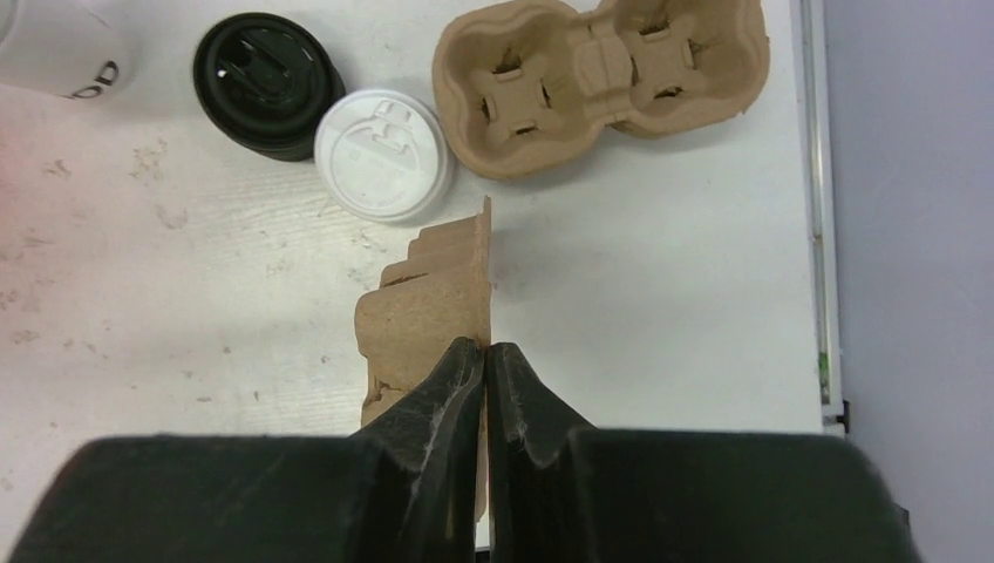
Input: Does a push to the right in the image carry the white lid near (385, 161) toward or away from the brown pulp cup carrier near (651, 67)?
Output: toward
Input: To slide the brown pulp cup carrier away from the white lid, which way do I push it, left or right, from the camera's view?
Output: right
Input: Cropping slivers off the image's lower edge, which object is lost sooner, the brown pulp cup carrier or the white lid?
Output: the white lid
